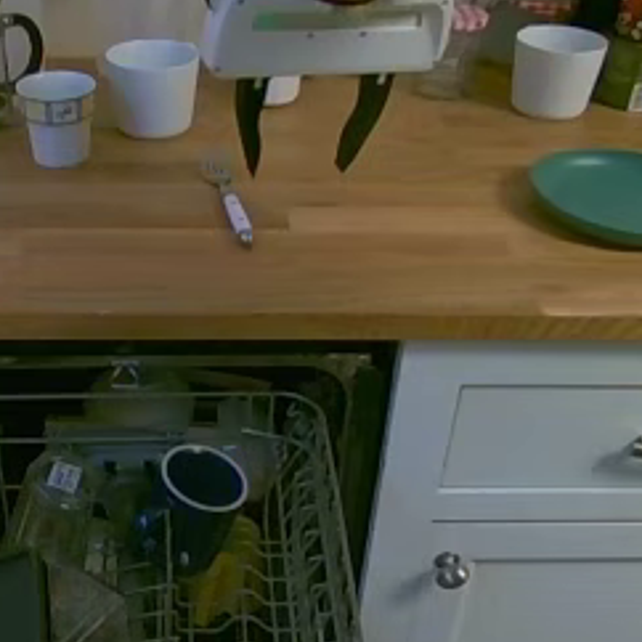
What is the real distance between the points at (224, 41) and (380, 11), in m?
0.126
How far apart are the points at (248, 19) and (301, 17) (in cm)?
4.3
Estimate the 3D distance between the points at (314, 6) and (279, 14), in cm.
2.7
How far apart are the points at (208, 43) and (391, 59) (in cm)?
15.2
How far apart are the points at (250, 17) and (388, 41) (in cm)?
12.1
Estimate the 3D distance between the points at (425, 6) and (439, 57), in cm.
4.8
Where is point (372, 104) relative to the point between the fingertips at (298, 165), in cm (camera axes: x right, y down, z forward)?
5.7, -4.1, -4.2
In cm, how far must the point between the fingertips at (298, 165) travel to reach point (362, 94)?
8.1
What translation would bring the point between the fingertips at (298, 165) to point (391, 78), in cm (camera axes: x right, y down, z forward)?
6.9, -5.8, -5.6
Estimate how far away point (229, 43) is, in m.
0.791
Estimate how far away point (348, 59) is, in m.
0.828
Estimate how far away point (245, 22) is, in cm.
78.2
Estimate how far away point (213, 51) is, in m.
0.796
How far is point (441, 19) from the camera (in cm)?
81.9
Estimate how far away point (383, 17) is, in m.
0.811
